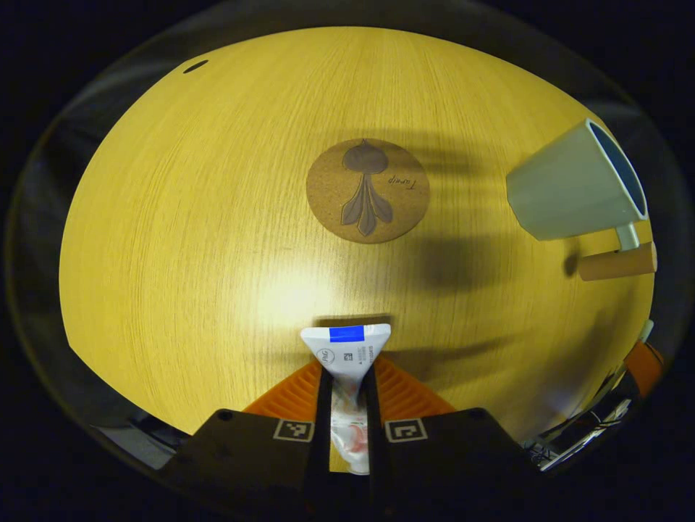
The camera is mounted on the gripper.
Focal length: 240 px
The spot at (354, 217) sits 13.3cm from the camera.
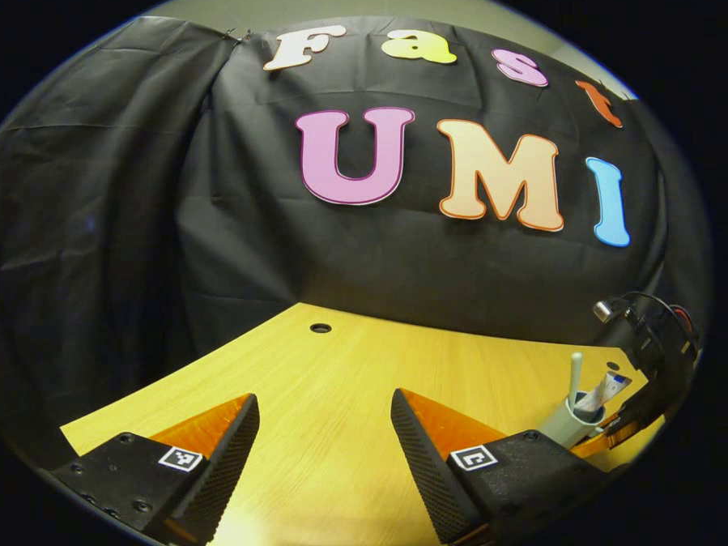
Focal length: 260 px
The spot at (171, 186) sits 57.1cm from the camera.
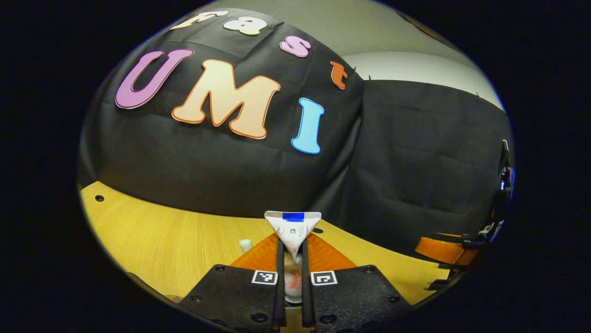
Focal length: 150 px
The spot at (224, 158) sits 46.1cm from the camera.
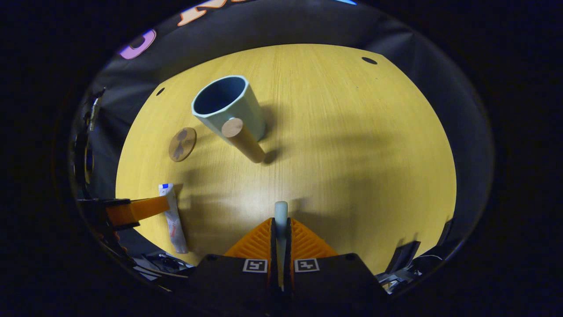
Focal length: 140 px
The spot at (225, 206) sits 18.6cm from the camera.
